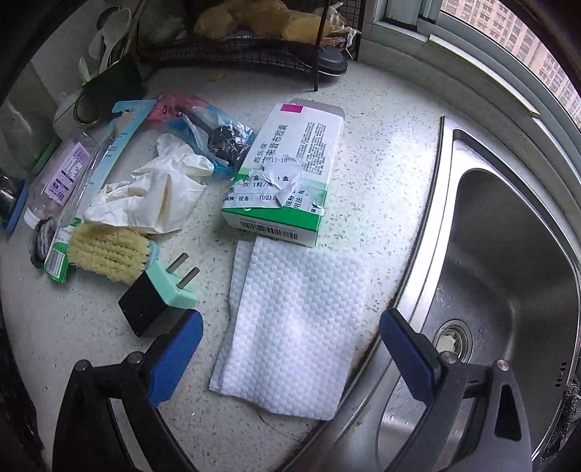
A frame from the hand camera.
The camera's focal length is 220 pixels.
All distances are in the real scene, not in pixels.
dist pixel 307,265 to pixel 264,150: 0.08 meters.
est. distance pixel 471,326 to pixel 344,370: 0.35 meters.
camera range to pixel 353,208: 0.14 meters.
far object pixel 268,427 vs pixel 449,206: Pixel 449,206.
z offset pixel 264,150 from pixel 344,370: 0.02 meters.
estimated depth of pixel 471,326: 0.29 meters.
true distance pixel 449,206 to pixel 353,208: 0.09 meters.
